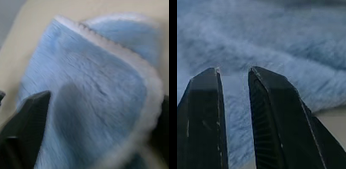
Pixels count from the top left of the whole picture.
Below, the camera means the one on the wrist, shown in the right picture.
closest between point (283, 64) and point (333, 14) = point (283, 64)
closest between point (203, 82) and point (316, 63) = point (203, 82)
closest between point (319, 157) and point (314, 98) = point (319, 157)
